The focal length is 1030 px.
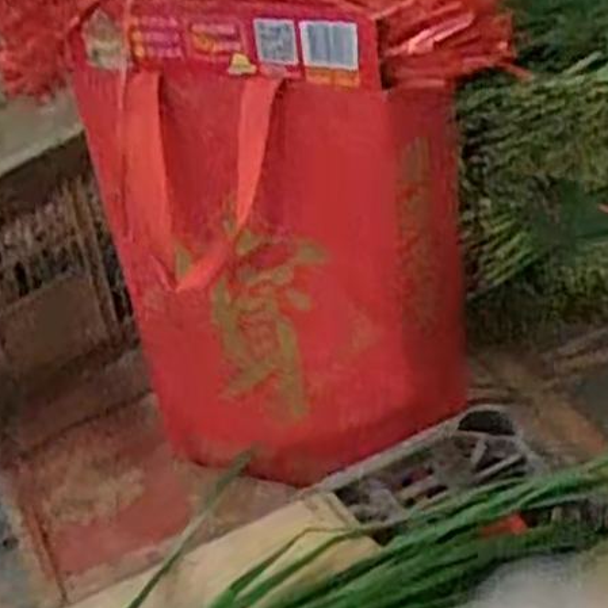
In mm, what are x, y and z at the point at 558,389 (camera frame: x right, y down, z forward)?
(252, 84, 1007)

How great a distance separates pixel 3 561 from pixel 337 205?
44.6cm

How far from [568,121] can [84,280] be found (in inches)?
20.71

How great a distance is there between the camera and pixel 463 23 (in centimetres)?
67.4

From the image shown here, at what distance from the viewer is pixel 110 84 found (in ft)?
2.681

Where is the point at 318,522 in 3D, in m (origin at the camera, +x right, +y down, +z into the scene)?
(0.008, 0.119, 0.561)

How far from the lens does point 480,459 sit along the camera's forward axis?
61.9 centimetres

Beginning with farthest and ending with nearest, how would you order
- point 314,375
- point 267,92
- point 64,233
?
point 64,233 > point 314,375 > point 267,92

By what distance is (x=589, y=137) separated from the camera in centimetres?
103.9

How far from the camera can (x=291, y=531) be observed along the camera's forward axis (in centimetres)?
55.6

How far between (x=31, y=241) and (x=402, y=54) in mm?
496

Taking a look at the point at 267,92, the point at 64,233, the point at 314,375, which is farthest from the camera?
the point at 64,233

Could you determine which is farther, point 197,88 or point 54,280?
point 54,280

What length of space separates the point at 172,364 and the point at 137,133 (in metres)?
0.230

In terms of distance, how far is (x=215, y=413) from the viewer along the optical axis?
3.225 ft

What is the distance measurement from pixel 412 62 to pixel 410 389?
1.161 feet

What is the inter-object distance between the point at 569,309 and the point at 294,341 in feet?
1.127

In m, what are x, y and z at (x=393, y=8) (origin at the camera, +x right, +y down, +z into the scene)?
(0.061, -0.201, 0.710)

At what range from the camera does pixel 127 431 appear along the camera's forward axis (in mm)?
1091

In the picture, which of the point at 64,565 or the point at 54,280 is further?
the point at 54,280

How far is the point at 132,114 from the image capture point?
82.2cm

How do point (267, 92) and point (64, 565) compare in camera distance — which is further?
point (64, 565)

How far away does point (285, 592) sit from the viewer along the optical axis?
513mm
